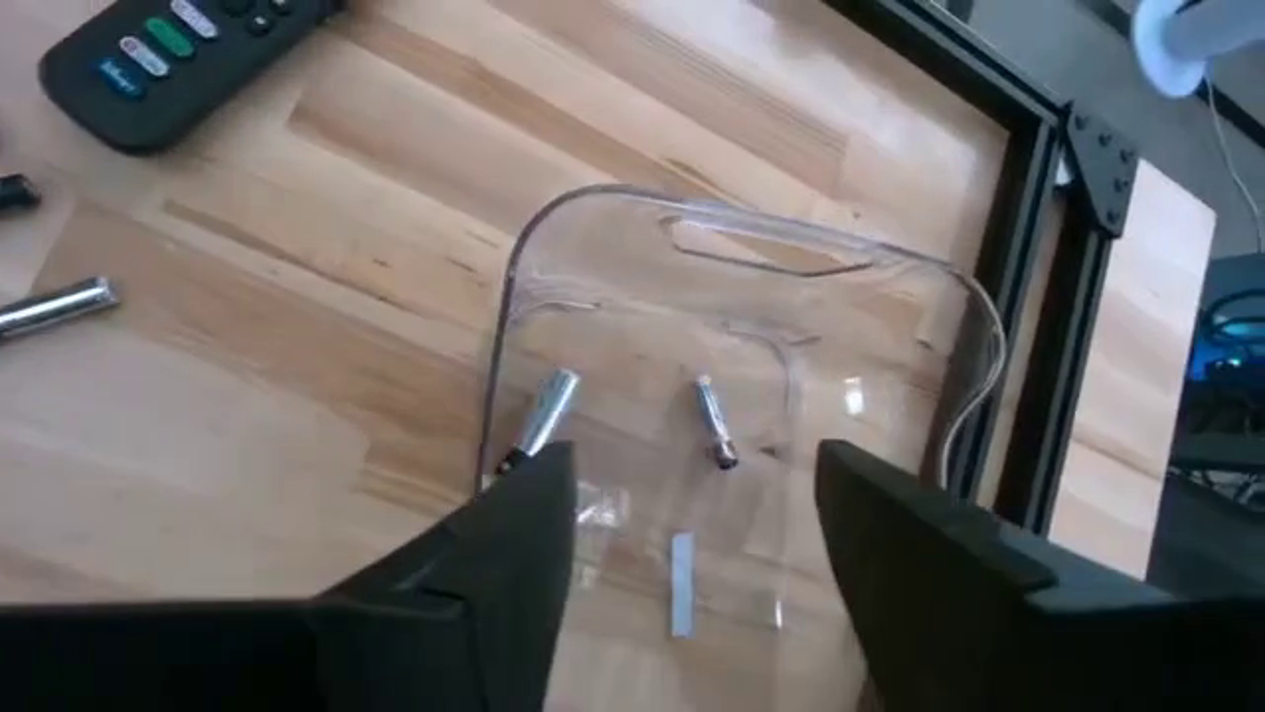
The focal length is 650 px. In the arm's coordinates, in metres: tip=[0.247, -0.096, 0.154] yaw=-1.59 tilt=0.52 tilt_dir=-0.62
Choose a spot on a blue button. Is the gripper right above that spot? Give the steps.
Blue button: pixel (125, 82)
Going straight down, the gripper lands at: (543, 426)
Offset right in the image: about -0.143 m
Offset up in the image: about 0.114 m
Image right, in the arm's axes = (cos(yaw), sin(yaw)) = (cos(-1.59), sin(-1.59)) = (-0.019, -1.000)
Image up, in the arm's axes = (-sin(yaw), cos(yaw)) = (1.000, -0.019)
Move = offset right * image right + offset up * image up = -0.143 * (-0.019, -1.000) + 0.114 * (1.000, -0.019) = (0.117, 0.141) m
Goal = tip + move = (0.247, -0.096) + (0.117, 0.141) = (0.364, 0.045) m
Distance to move = sqrt(0.117^2 + 0.141^2) = 0.183 m
Lined up (within 0.02 m)? 0.183 >= 0.02, so no
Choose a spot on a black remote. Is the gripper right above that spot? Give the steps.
Black remote: pixel (165, 56)
Going straight down, the gripper lands at: (543, 426)
Offset right in the image: about -0.132 m
Offset up in the image: about 0.125 m
Image right, in the arm's axes = (cos(yaw), sin(yaw)) = (cos(-1.59), sin(-1.59)) = (-0.019, -1.000)
Image up, in the arm's axes = (-sin(yaw), cos(yaw)) = (1.000, -0.019)
Move = offset right * image right + offset up * image up = -0.132 * (-0.019, -1.000) + 0.125 * (1.000, -0.019) = (0.128, 0.130) m
Goal = tip + move = (0.247, -0.096) + (0.128, 0.130) = (0.375, 0.034) m
Distance to move = sqrt(0.128^2 + 0.130^2) = 0.182 m
Lined up (within 0.02 m)? 0.182 >= 0.02, so no
